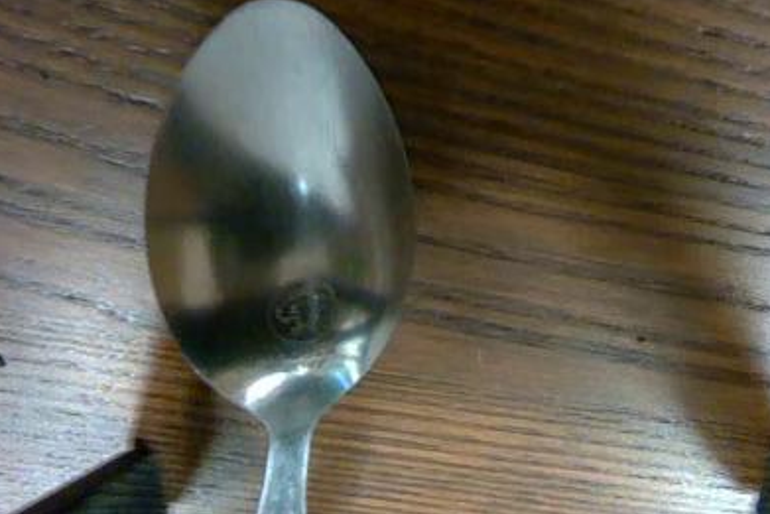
Please report the distance between the fingertips and the spoon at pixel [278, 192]. (in cm)
Answer:
It measures 5.3 cm.
